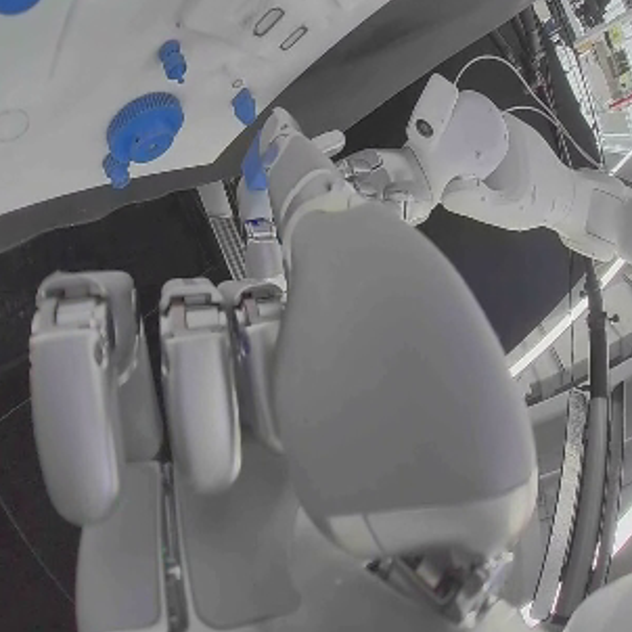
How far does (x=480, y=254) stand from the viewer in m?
1.008

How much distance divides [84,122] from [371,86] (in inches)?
17.95

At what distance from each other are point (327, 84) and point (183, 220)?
683mm

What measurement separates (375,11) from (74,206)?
336 mm

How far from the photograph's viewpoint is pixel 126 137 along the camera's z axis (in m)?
0.156

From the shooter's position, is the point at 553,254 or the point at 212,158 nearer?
the point at 212,158

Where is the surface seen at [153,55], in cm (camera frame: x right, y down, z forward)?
(-10.1, -12.1, 12.2)

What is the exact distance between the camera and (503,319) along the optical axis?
1.104 metres

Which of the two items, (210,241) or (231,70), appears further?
(210,241)

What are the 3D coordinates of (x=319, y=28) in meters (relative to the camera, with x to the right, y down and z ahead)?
(0.002, -0.185, 0.177)

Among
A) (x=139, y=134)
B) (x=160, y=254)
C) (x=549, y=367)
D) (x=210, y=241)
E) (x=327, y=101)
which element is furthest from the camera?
(x=549, y=367)

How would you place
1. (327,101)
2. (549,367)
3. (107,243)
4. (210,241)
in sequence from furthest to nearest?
(549,367) > (210,241) > (107,243) > (327,101)

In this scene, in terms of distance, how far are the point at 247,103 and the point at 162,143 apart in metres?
0.088

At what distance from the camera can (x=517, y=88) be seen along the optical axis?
0.556 metres

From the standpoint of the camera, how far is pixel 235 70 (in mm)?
188

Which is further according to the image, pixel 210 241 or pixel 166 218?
pixel 210 241

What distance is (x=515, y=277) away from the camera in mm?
1037

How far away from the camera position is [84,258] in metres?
0.571

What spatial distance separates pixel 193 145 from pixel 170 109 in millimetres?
106

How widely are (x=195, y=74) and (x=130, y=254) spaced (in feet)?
2.215

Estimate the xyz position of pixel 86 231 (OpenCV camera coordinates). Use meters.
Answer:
(-0.595, -0.148, 0.573)

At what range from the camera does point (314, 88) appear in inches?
12.45

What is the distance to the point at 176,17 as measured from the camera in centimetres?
10.7
